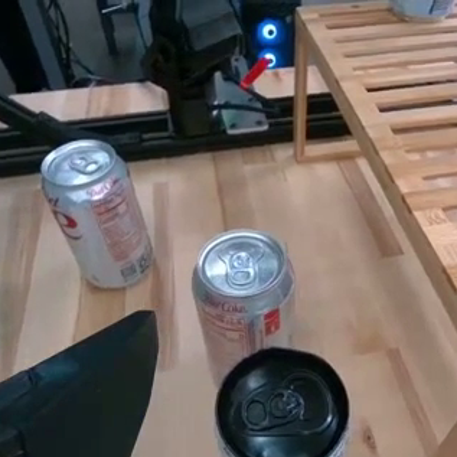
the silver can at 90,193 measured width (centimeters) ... 6.1
